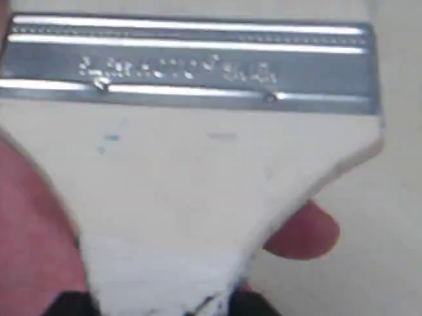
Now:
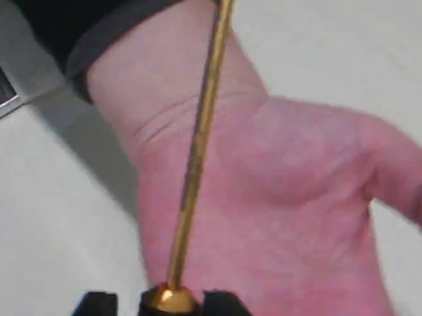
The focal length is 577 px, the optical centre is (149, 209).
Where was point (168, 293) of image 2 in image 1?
moved
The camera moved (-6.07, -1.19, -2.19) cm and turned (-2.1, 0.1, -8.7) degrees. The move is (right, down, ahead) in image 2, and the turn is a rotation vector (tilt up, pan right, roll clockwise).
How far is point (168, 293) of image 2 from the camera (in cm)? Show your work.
In image 1: it moved, so can't triangulate
Estimated depth ≈ 11.0 cm
